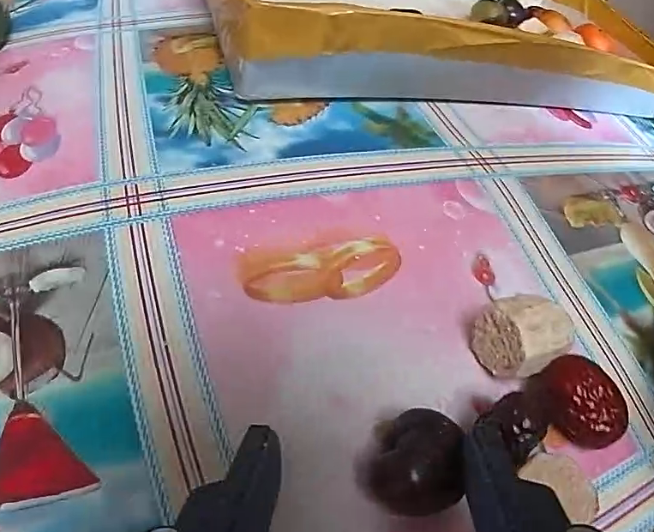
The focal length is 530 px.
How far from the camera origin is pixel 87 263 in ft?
0.502

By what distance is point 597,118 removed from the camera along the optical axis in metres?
0.285

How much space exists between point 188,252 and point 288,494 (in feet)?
0.264

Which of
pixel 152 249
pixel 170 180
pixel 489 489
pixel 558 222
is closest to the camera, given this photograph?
pixel 489 489

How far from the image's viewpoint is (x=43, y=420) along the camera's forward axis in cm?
12.0

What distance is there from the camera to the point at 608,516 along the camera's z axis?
128 millimetres

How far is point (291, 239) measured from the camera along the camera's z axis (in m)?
0.173

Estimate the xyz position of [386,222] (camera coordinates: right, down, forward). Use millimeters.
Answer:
(21, -15, 186)

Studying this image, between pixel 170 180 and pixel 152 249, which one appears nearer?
pixel 152 249

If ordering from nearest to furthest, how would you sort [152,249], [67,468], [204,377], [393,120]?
[67,468] → [204,377] → [152,249] → [393,120]

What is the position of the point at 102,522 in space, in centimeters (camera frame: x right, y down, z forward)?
(-5.5, 6.0, 10.8)

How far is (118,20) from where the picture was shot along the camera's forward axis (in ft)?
0.838

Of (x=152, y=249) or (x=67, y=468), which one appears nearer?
(x=67, y=468)

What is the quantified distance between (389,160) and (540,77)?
10.9cm

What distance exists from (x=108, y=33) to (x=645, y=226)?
0.291 m

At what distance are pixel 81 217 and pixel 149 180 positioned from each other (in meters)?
0.028

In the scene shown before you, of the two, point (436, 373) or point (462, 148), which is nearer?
point (436, 373)

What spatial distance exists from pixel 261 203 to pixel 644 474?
0.520 ft

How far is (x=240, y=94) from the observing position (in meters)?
0.215

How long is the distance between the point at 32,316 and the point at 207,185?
76mm

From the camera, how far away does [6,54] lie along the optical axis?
0.222 m

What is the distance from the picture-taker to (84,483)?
0.370ft

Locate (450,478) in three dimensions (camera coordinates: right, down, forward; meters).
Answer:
(0.029, 0.050, 0.115)
